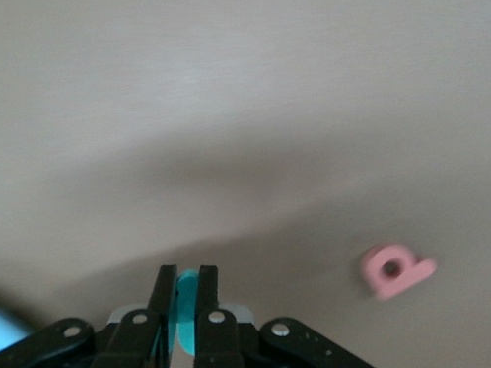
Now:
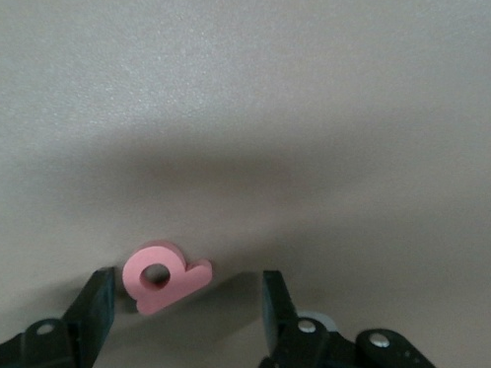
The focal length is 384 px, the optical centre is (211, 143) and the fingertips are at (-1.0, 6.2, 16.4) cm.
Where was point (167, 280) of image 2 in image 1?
[397, 273]
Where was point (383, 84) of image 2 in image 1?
out of view
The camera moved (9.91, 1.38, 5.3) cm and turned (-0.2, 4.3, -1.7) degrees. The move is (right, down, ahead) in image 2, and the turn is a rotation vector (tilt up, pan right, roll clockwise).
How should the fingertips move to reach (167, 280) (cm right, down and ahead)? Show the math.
Same point in image 1: (397, 273)
Lens distortion: small
Corrected for the turn = (397, 273) rotated by (0.2, -4.3, 1.7) degrees = (359, 272)
Shift in x = 359 - 167 = 192 px
Pixels from centre = 359 - 211 = 148 px
Depth = (focal length · move right - pixels from centre · move ahead) / shift = (384 · 9.91 - 148 · 5.3) / 192 = (3805.44 - 784.4) / 192 = 3021.04 / 192 = 15.7 cm
Right of the camera = (x - centre x) · depth / focal length = (167 - 211) · 15.7 / 384 = -1.8 cm
Down from the camera = (y - centre y) · depth / focal length = (280 - 143) · 15.7 / 384 = 5.6 cm
Offset = (right, down, depth) - fingertips = (-1.8, 5.6, 15.7) - (-1.0, 6.2, 16.4) = (-0.8, -0.6, -0.7) cm
Is that point where the fingertips would close? yes
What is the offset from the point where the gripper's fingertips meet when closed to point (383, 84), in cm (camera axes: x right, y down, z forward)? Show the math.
Same point in image 1: out of view, so can't triangulate
Estimated depth ≈ 15.9 cm
Right of the camera = (x - centre x) · depth / focal length = (383 - 211) · 15.9 / 384 = 7.1 cm
Down from the camera = (y - centre y) · depth / focal length = (84 - 143) · 15.9 / 384 = -2.4 cm
Offset = (right, down, depth) - fingertips = (7.1, -2.4, 15.9) - (-1.0, 6.2, 16.4) = (8.1, -8.6, -0.5) cm
Is that point where the fingertips would close? no
